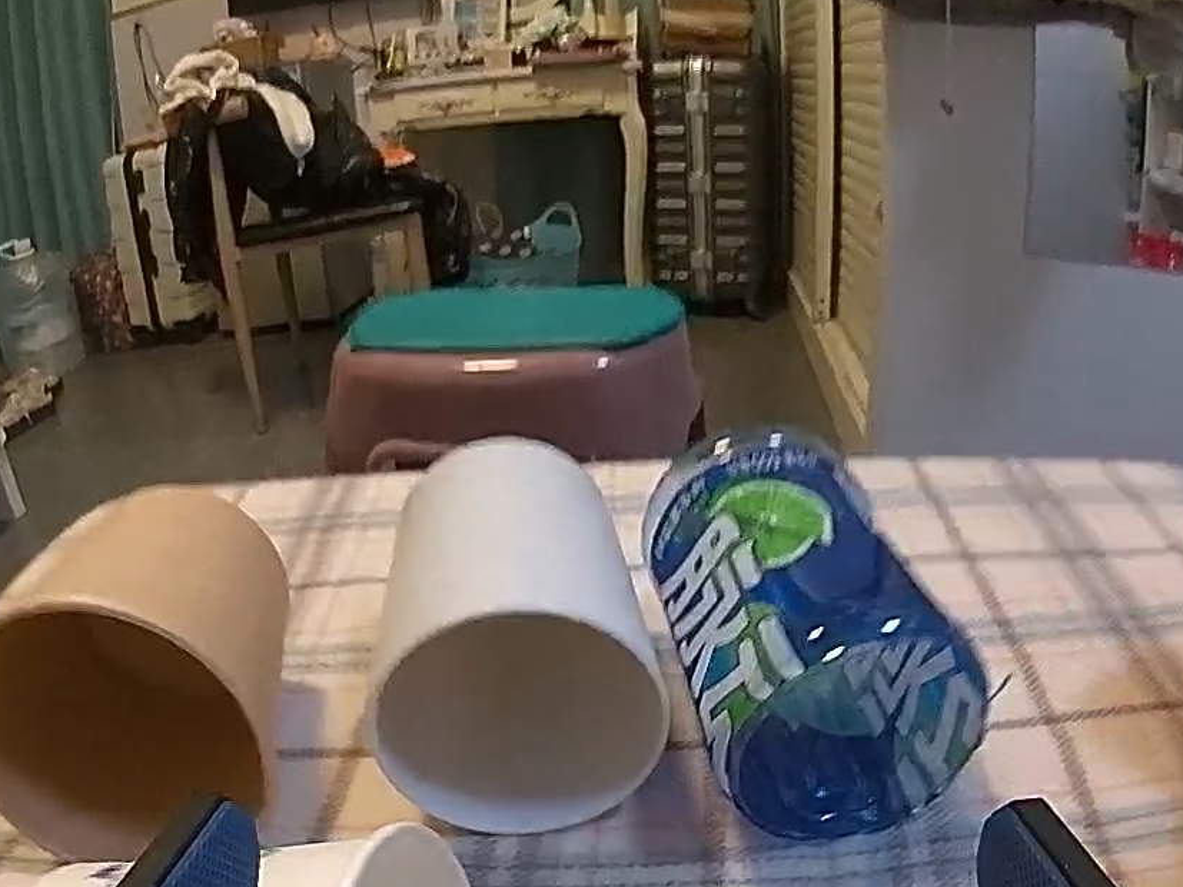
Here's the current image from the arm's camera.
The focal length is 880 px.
**Question:** From the camera's view, compared with the blue jar, is the tan cup right or left?
**Answer:** Left

**Question:** Does the blue jar exceed the width that fits between gripper fingers opened to 2.7 centimetres?
**Answer:** Yes

